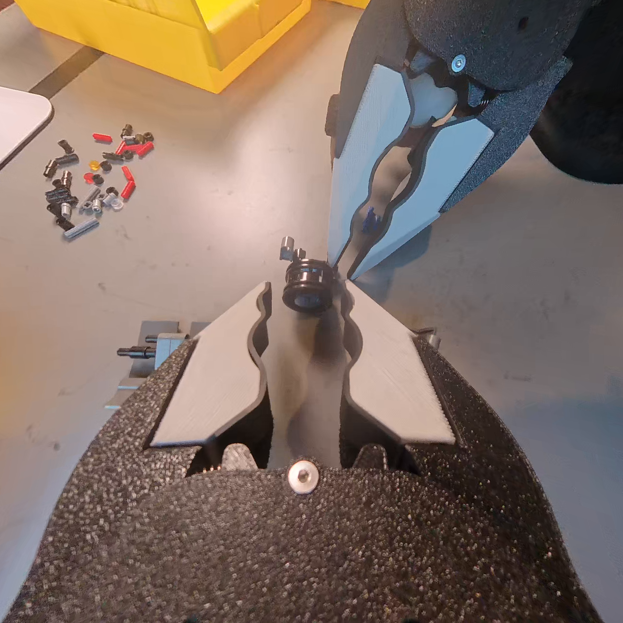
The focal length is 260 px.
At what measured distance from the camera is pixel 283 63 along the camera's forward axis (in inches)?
10.94

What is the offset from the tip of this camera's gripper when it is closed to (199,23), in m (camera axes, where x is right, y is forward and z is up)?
(-0.087, 0.048, 0.207)

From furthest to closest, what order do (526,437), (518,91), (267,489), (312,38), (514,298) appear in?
1. (312,38)
2. (514,298)
3. (526,437)
4. (518,91)
5. (267,489)

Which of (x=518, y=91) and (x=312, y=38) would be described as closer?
(x=518, y=91)

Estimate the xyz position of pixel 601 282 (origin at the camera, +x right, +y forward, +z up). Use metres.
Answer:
(0.199, 0.179, 0.020)

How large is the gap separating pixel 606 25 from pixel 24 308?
0.442 meters

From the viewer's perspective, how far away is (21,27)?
306mm

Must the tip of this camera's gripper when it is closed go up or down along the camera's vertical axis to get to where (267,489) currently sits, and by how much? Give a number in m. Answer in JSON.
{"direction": "down", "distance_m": 0.048}

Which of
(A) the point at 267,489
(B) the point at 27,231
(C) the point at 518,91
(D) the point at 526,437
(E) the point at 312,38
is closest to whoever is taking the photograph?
(A) the point at 267,489

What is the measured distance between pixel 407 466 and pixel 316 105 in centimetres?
30.2

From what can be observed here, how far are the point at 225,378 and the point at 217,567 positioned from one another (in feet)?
0.145

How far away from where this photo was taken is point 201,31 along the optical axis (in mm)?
206

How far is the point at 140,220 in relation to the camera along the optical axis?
7.95 inches

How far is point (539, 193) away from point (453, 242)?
0.296 ft

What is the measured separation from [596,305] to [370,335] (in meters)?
0.185

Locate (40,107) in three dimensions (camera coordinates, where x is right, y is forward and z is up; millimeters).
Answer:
(-255, 246, 193)

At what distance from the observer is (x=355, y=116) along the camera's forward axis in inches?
5.01

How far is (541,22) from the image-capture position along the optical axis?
0.104 metres

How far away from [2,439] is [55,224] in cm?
15.0

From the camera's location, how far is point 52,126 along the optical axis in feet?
0.795

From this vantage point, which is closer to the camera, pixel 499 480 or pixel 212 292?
pixel 499 480

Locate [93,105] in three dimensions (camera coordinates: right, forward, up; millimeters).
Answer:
(-211, 253, 199)

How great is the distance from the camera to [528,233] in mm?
195

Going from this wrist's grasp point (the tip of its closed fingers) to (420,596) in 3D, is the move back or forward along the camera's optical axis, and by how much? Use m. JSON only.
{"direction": "back", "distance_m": 0.114}

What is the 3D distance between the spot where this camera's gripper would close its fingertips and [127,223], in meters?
0.159

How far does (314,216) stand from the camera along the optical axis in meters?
0.203
